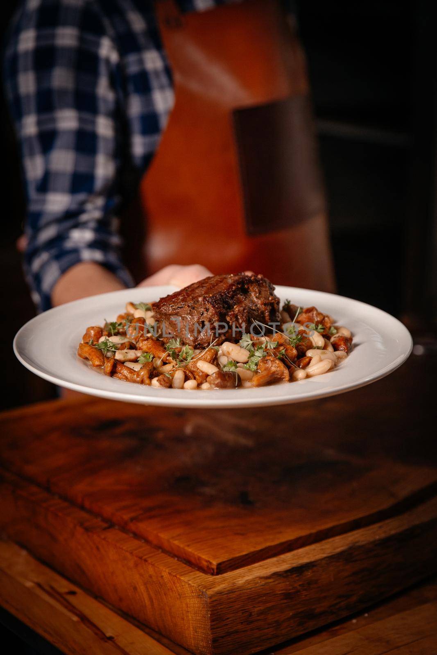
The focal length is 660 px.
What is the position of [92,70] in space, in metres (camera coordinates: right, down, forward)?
(-0.20, -0.41, 1.04)

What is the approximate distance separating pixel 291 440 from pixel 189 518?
0.71 ft

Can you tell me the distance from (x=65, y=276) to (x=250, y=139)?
1.05 ft

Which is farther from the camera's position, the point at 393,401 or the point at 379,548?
the point at 393,401

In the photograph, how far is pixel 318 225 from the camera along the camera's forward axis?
98cm

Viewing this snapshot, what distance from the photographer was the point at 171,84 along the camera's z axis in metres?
1.08

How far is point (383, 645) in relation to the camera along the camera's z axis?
0.57 metres

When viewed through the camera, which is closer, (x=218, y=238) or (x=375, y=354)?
(x=375, y=354)

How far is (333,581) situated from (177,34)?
0.76 m

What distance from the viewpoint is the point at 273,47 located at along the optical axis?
101 cm

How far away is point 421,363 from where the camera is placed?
1.07m

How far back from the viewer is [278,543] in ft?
1.96

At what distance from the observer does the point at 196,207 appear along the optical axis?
868 mm

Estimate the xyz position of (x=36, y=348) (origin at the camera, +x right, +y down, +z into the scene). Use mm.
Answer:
(-160, 19, 575)

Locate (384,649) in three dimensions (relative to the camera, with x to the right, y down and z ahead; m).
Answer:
(0.14, 0.28, 0.57)

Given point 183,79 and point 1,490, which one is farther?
point 183,79

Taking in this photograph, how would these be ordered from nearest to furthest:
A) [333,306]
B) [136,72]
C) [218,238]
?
[333,306]
[218,238]
[136,72]

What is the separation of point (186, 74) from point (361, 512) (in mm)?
646

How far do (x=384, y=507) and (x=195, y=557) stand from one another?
0.20 m

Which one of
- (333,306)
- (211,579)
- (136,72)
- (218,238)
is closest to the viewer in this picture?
(211,579)

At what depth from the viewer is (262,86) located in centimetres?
99

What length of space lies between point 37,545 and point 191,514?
202 millimetres

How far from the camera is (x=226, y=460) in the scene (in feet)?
2.53
